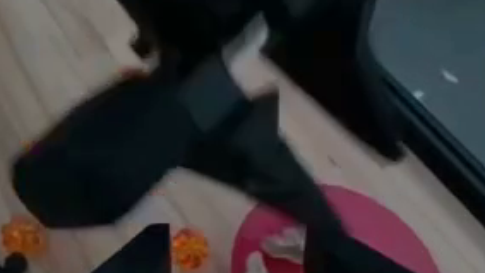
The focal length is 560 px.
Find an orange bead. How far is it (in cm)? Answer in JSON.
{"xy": [23, 232], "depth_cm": 31.0}
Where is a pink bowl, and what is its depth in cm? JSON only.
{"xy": [376, 227], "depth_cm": 32.3}
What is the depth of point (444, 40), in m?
1.907
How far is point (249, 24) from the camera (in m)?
0.177
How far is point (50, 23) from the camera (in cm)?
42.0
